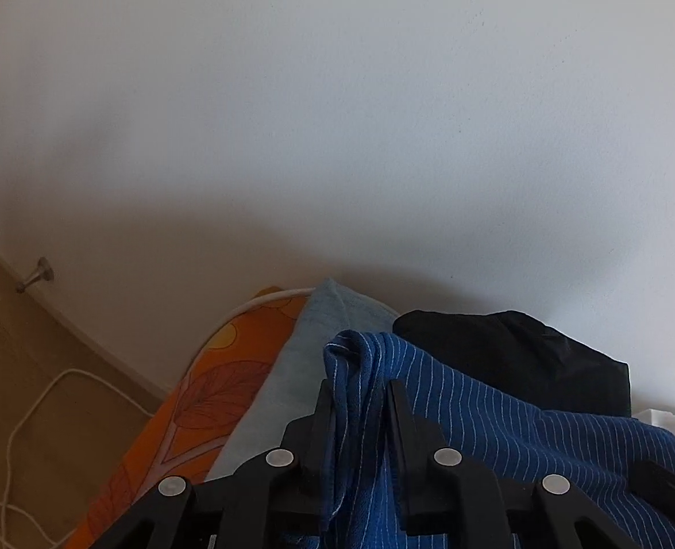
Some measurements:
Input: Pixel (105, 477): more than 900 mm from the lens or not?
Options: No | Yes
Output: No
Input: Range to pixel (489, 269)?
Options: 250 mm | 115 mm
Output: 250 mm
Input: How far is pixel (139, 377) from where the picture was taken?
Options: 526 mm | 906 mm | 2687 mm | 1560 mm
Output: 526 mm
